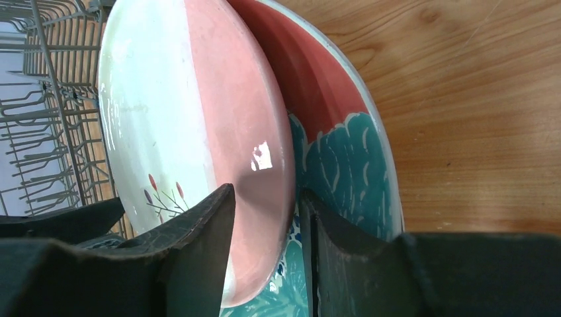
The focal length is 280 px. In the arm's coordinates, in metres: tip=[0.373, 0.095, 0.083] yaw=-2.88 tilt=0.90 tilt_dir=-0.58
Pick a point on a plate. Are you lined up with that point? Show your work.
Plate: pixel (195, 121)
Going straight down, the gripper lands at: (266, 190)
Gap right in the image ≈ -0.051 m
Gap up in the image ≈ 0.033 m
Image right, in the arm's axes = (cos(yaw), sin(yaw)) = (cos(-2.88), sin(-2.88)) = (-0.966, -0.259)
Image up, in the arm's axes = (-sin(yaw), cos(yaw)) = (0.259, -0.966)
Move = gap right × image right + gap up × image up = -0.051 × (-0.966, -0.259) + 0.033 × (0.259, -0.966) = (0.058, -0.019) m
Goal = tip + move = (0.373, 0.095) + (0.058, -0.019) = (0.431, 0.076) m
Length of the move = √(0.058² + (-0.019)²) = 0.061 m
Lined up (within 0.02 m)? 0.061 ≥ 0.02, so no
